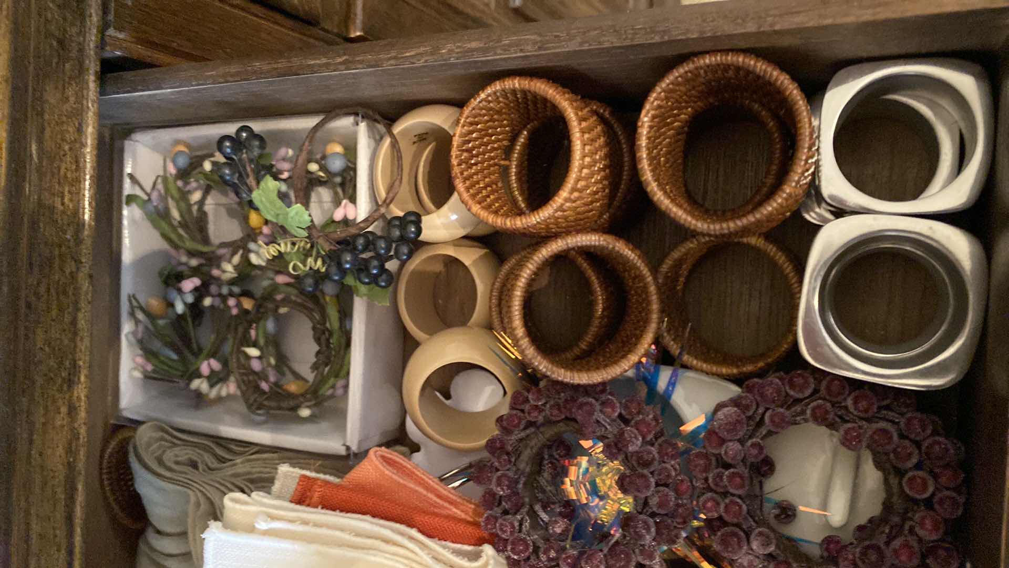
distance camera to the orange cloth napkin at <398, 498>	25.8 cm.
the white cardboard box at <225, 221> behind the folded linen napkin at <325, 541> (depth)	9.2 cm.
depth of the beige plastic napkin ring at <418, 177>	29.3 cm.
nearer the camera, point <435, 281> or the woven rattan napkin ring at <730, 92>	The woven rattan napkin ring at <730, 92>.
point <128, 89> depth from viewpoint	27.9 cm.
